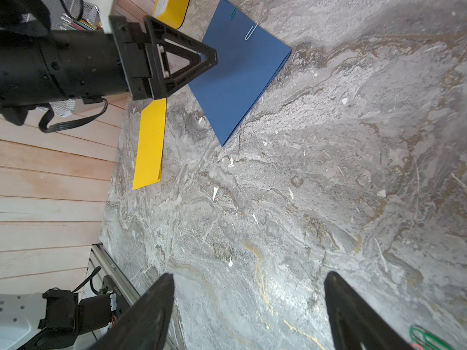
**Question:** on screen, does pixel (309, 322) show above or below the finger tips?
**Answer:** below

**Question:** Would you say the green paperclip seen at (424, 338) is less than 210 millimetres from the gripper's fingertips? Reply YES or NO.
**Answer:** YES

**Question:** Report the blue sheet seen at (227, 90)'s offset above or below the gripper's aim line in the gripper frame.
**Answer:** 57 millimetres up

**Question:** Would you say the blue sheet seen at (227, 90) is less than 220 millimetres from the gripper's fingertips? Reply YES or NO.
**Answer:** NO

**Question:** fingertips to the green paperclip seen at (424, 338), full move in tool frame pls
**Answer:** 116 millimetres to the right, 63 millimetres down, 9 millimetres forward

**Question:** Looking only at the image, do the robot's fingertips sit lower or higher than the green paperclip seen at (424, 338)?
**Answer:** higher

